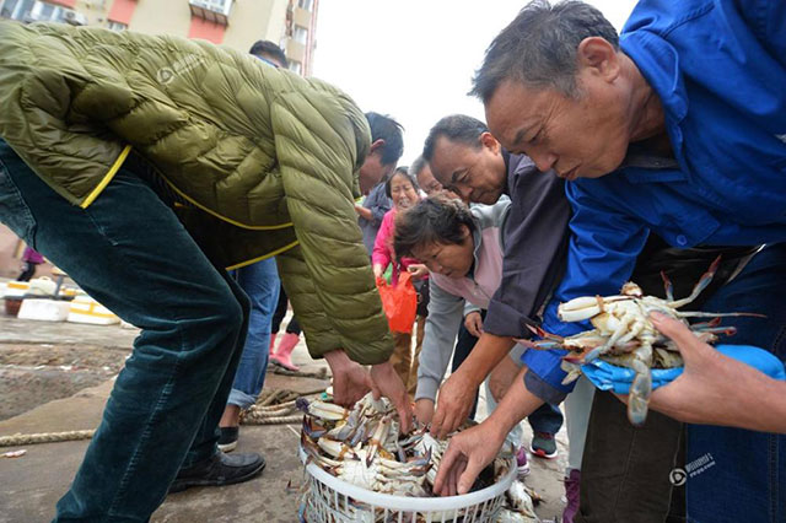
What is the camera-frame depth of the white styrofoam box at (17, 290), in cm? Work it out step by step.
Edge pixels: (3, 289), (29, 289)
True size parallel to the image plane ≈ 36.1 cm
Size in the image = 29 − 3 = 26 px
Focal length ≈ 380 px
Distance from the camera = focal length × true size / size in the image = 380 × 36.1 / 26 = 527.6 cm
